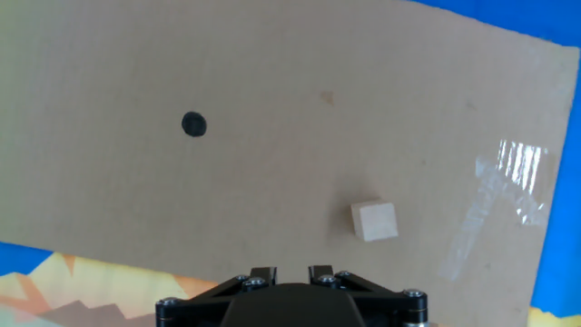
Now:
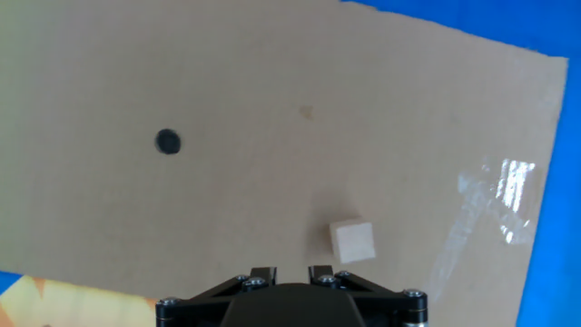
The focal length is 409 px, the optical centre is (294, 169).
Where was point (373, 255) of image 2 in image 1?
[396, 234]
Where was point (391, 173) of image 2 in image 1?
[412, 157]
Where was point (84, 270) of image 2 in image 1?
[115, 246]
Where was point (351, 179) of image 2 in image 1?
[373, 161]
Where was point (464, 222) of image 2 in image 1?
[481, 204]
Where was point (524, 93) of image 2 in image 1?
[537, 81]
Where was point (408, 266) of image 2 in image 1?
[427, 246]
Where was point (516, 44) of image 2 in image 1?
[529, 36]
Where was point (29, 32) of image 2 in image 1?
out of view
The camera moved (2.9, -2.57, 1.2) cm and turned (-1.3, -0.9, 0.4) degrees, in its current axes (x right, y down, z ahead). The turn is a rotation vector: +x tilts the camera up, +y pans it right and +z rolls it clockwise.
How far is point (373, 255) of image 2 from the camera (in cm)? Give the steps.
Same point in image 1: (396, 234)
Lens distortion: small
Corrected for the turn = (396, 234) rotated by (1.3, 0.9, -0.4) degrees = (403, 224)
Disparity in y = 224 - 255 = -31 px
Pixels from centre = 224 - 169 = 55 px
Depth = (focal length * move down - pixels from centre * move ahead) / disparity = (409 * (-2.57) - 55 * 1.2) / (-31) = (-1051.13 - 66) / (-31) = -1117.13 / (-31) = 36.0 cm
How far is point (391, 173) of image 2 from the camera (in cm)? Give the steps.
Same point in image 1: (412, 157)
Lens distortion: small
Corrected for the turn = (412, 157) rotated by (1.3, 0.9, -0.4) degrees = (419, 147)
Disparity in x = 419 - 391 = 28 px
Pixels from centre = 419 - 294 = 125 px
Depth = (focal length * move right - pixels from centre * move ahead) / disparity = (409 * 2.9 - 125 * 1.2) / 28 = (1186.1 - 150) / 28 = 1036.1 / 28 = 37.0 cm
